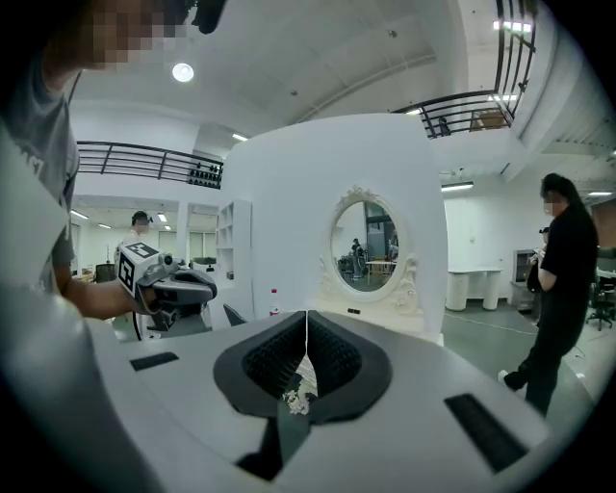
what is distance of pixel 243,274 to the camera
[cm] 176.4 centimeters
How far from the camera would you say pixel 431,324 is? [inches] 22.1 inches
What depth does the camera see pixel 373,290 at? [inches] 31.3 inches
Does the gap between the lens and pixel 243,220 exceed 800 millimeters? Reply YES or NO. YES
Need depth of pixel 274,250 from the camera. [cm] 145.5 centimeters
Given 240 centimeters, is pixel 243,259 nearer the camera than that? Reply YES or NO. YES
